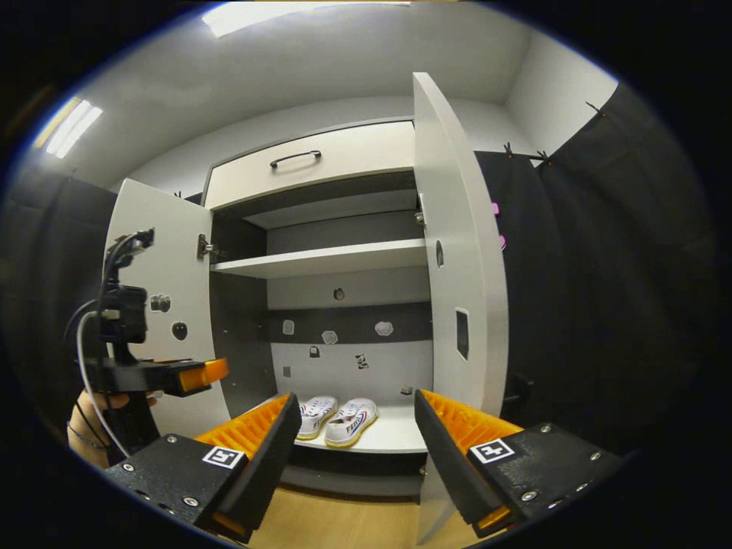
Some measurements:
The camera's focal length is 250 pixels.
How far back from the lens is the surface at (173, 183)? approx. 69.5 inches
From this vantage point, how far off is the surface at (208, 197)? approx. 21.4 inches
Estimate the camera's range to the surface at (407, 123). approx. 19.1 inches
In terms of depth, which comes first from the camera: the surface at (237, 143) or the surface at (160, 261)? the surface at (160, 261)
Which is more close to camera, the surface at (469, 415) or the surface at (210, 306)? the surface at (469, 415)
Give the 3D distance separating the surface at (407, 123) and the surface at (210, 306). approx. 27.3 inches
